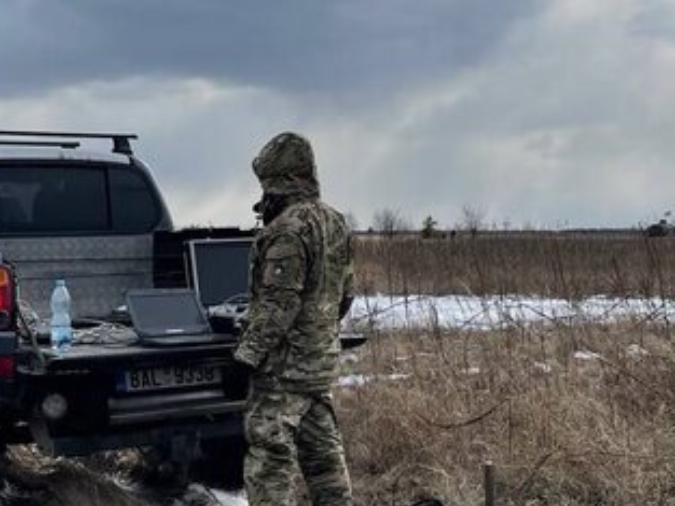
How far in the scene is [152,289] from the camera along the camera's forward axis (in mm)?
6942

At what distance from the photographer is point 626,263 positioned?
15730 mm

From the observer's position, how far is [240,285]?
678 cm

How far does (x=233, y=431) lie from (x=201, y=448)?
824 millimetres

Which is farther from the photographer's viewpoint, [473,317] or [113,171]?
[473,317]

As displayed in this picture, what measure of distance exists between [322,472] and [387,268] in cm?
1063

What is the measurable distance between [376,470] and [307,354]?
216cm

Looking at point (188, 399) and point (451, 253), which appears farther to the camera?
point (451, 253)

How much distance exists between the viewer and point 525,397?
25.6 ft

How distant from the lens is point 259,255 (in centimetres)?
529

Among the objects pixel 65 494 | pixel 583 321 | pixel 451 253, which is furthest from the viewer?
pixel 451 253

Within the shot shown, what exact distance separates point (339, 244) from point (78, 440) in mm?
1499

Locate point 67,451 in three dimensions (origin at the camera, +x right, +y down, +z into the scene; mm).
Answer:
(-1222, 907, 5554)

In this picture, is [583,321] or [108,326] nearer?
[108,326]

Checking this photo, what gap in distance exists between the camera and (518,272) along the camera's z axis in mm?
15436

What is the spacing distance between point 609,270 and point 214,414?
9422 millimetres

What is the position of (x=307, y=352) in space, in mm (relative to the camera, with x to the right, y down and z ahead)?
(-129, 440, 5305)

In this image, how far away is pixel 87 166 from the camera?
23.3 feet

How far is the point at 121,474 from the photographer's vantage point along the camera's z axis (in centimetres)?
755

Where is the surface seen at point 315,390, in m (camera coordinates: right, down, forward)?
(-0.09, 0.61, 5.32)

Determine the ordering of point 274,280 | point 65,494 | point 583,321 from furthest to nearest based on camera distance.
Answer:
point 583,321
point 65,494
point 274,280

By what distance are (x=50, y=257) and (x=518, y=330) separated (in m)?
5.23

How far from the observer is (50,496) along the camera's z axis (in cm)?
666
